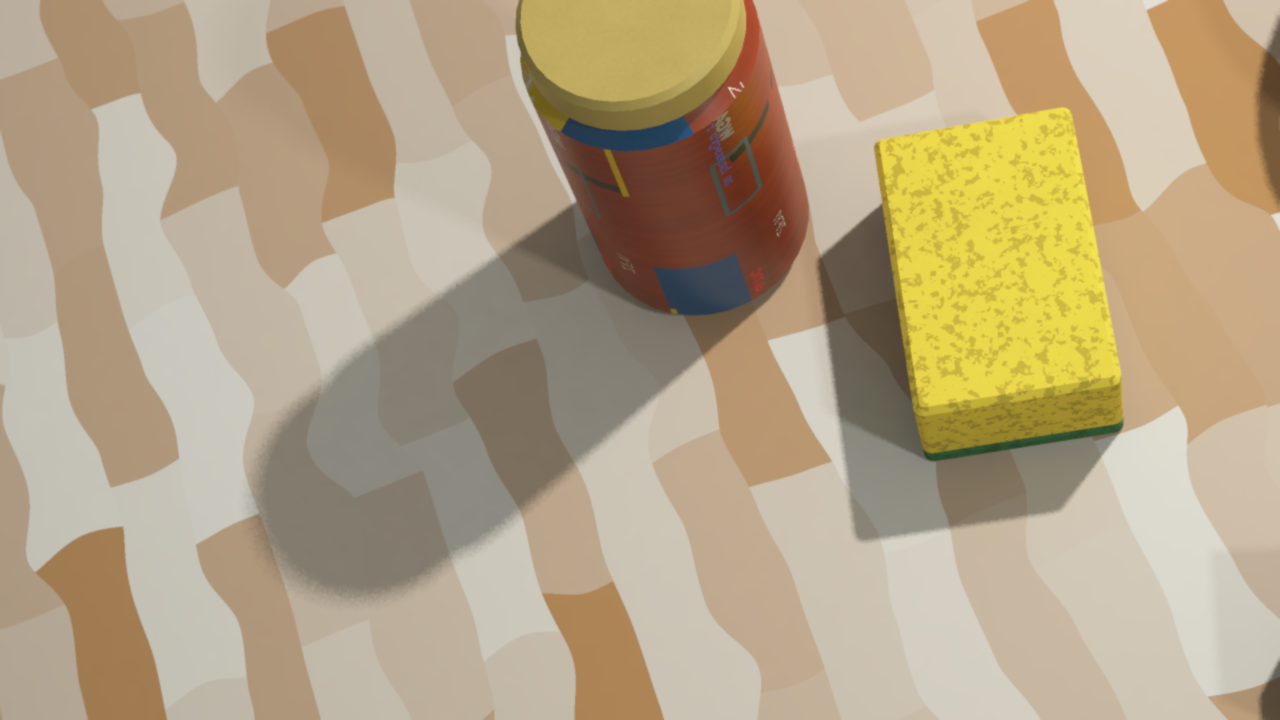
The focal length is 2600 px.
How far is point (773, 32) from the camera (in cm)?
87.5
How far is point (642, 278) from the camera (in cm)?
81.5
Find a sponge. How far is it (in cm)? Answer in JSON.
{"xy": [999, 285], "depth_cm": 77.9}
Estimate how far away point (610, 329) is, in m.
0.842
